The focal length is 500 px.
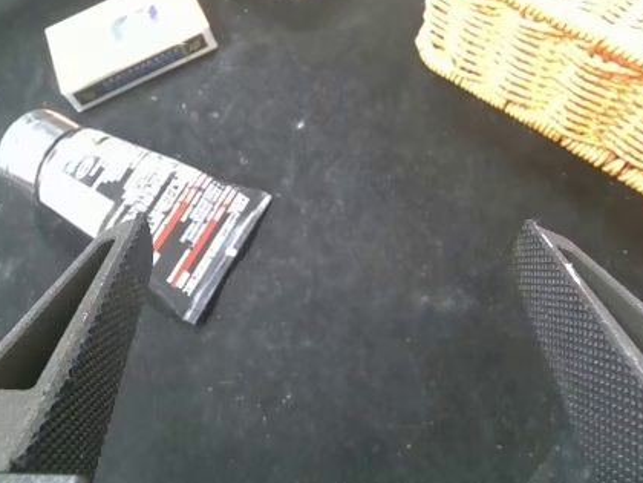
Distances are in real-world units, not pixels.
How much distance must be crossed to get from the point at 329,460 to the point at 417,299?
3.16 inches

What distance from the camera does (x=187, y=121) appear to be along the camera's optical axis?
29.1 cm

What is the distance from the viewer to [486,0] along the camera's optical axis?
224 millimetres

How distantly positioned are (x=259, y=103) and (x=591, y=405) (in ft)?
0.787

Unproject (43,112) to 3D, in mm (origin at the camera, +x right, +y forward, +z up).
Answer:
(-144, 251, 67)

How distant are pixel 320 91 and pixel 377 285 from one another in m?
0.122

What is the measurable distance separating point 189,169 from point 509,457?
19.7cm

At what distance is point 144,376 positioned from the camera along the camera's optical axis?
0.232m

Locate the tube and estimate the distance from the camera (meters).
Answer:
[140,201], 0.245 meters

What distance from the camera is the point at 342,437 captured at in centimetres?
20.9

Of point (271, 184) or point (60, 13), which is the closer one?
point (271, 184)

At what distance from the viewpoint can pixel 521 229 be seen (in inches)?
9.35

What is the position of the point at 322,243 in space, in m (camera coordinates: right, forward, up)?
(0.000, 0.248, -0.001)

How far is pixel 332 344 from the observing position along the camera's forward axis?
22.6 centimetres

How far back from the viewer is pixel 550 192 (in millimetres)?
243

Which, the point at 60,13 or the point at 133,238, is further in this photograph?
the point at 60,13

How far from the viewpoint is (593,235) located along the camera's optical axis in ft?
0.760
